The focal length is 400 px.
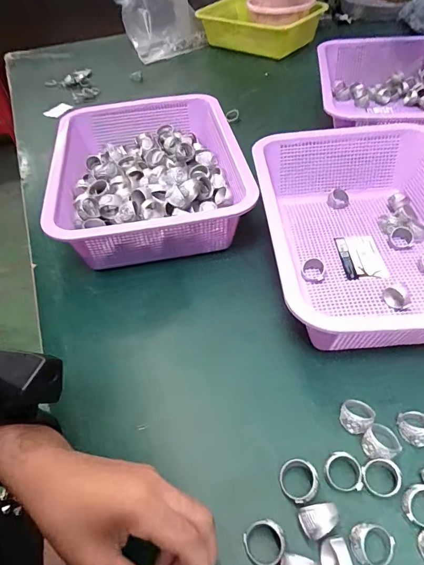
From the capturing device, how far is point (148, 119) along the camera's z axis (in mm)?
579

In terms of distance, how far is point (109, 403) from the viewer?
1.137 feet

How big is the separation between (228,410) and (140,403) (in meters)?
0.076

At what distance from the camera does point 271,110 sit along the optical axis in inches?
29.77

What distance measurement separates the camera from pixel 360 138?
495 mm

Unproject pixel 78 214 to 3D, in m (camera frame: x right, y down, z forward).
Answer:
(-0.146, -0.074, 0.439)

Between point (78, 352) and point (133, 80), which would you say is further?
point (133, 80)

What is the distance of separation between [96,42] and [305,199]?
71.7 cm

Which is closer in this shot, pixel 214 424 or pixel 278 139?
pixel 214 424

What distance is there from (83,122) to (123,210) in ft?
0.754

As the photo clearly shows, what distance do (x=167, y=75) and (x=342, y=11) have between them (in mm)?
538

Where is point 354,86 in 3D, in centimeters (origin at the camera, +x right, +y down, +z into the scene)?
(25.2, -34.7, 71.0)

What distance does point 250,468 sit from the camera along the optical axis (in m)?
0.309

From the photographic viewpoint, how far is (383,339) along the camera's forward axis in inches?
14.32

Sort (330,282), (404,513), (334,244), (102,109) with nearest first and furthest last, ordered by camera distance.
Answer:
1. (404,513)
2. (330,282)
3. (334,244)
4. (102,109)

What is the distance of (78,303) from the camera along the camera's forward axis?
0.434 meters

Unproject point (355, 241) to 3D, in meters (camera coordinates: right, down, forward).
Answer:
(0.167, -0.048, 0.465)

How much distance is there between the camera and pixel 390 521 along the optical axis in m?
0.272

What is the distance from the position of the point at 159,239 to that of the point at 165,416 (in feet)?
0.585

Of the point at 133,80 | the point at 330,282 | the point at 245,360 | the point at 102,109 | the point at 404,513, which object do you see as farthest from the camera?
the point at 133,80

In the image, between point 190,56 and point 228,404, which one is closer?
point 228,404

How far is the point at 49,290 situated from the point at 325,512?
34.9 cm

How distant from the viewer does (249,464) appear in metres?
0.311
